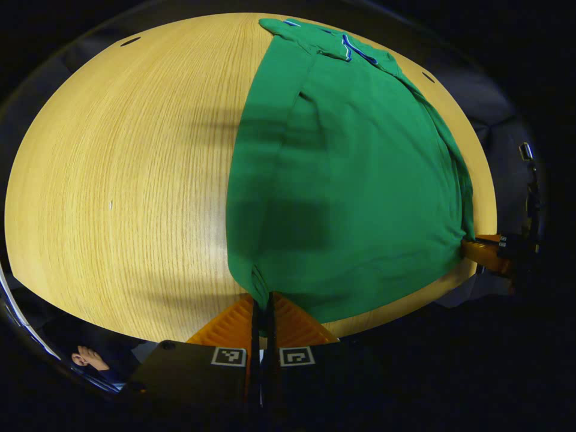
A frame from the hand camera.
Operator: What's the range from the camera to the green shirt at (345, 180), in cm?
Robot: 17.8cm
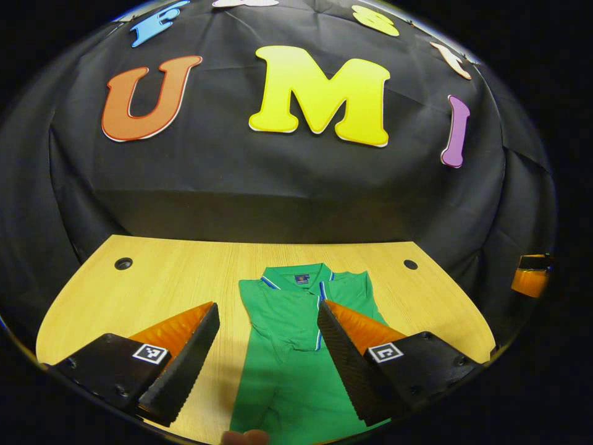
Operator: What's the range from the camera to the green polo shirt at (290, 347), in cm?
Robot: 25.7cm
